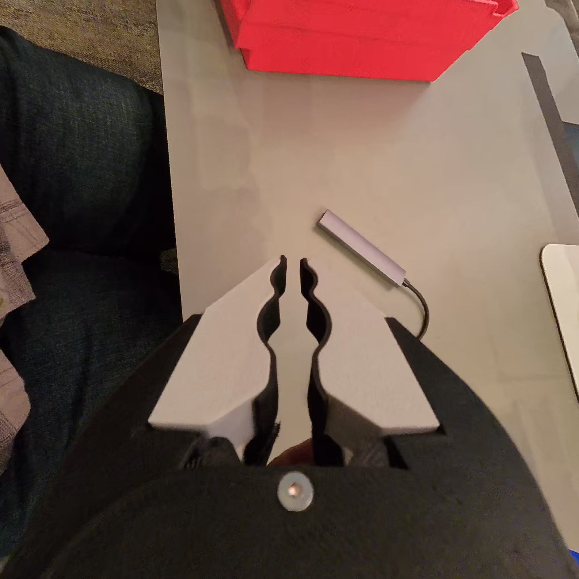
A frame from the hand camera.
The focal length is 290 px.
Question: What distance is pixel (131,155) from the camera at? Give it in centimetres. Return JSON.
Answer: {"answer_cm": 28.7}

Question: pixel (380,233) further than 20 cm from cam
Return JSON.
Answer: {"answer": true}

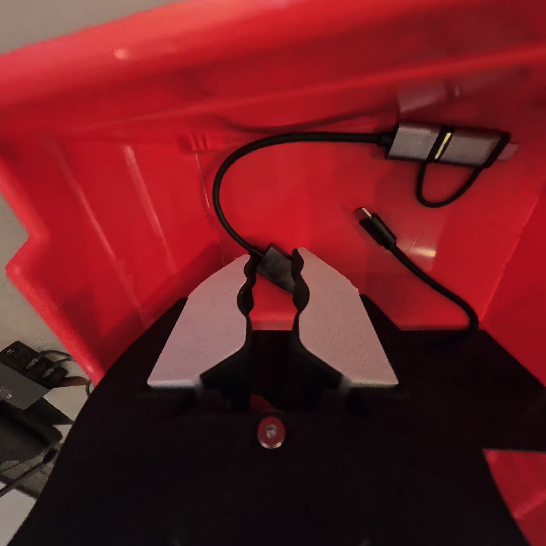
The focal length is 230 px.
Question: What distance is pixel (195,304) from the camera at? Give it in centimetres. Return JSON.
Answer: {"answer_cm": 8.8}

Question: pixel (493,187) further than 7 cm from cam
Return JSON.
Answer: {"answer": true}

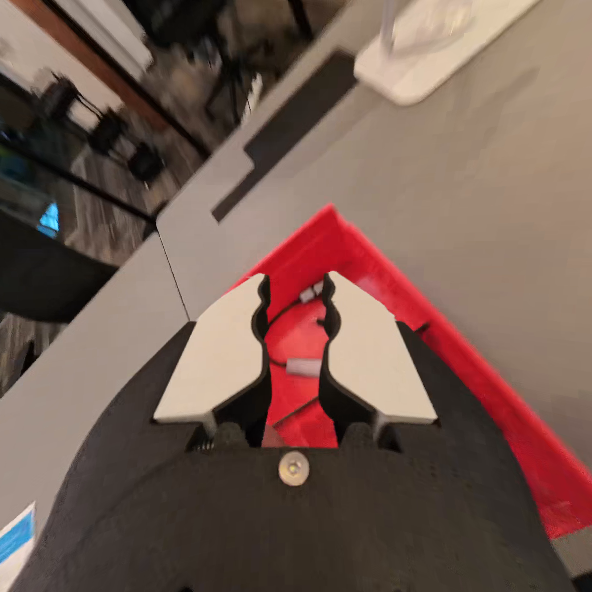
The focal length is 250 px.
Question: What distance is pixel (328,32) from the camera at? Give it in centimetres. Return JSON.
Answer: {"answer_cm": 48.8}

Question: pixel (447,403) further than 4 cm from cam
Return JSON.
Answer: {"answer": true}

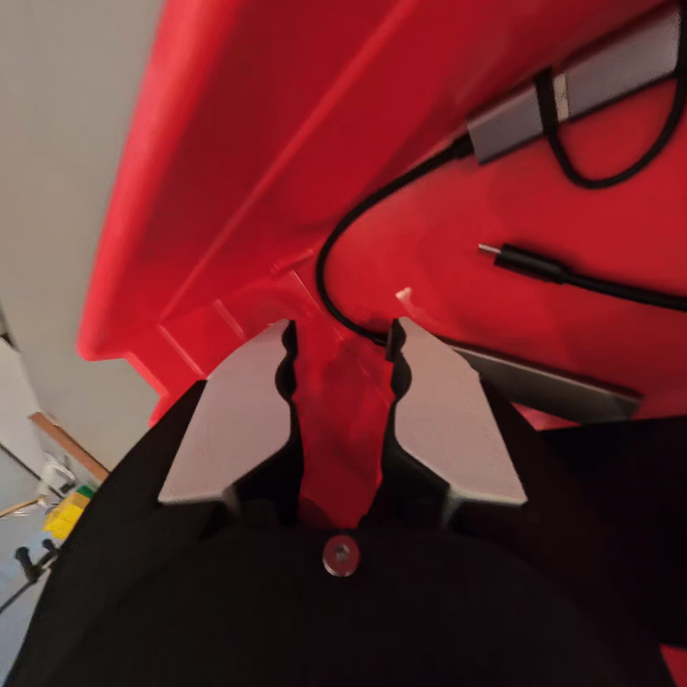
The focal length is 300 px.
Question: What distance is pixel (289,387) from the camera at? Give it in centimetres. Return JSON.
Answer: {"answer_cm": 10.4}

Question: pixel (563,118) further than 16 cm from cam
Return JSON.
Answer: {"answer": false}

